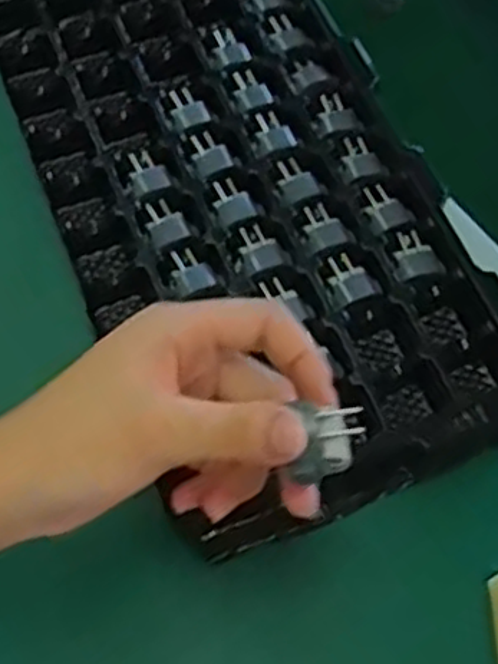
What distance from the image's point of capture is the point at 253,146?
1.634ft

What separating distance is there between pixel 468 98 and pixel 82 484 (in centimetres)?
105.7

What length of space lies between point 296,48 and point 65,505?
1.055 ft

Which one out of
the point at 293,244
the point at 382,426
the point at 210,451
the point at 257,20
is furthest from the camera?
the point at 257,20

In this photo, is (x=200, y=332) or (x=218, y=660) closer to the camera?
(x=200, y=332)

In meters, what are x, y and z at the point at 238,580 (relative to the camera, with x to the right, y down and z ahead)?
(-0.006, 0.137, 0.502)

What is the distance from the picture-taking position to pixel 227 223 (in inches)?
18.67

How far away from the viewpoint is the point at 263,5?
21.44 inches

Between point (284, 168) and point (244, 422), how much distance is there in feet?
0.735

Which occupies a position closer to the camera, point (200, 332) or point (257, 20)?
point (200, 332)

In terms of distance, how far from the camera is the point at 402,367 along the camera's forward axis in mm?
451

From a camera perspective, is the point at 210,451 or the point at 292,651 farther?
the point at 292,651

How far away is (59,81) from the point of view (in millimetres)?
508

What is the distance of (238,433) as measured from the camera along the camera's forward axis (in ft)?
1.006

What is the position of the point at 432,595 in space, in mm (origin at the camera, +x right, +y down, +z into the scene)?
(97, 139, 479)

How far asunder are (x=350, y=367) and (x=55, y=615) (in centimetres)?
21.1

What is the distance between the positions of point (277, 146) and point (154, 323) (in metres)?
0.199

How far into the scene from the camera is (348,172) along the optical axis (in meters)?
0.499

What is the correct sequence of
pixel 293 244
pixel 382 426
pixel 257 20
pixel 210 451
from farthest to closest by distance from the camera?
pixel 257 20
pixel 293 244
pixel 382 426
pixel 210 451

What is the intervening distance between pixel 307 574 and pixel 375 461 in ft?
0.343

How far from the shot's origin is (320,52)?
0.524m

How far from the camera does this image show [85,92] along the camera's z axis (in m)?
0.511

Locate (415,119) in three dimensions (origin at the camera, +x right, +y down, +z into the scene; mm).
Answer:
(238, -304, 1292)
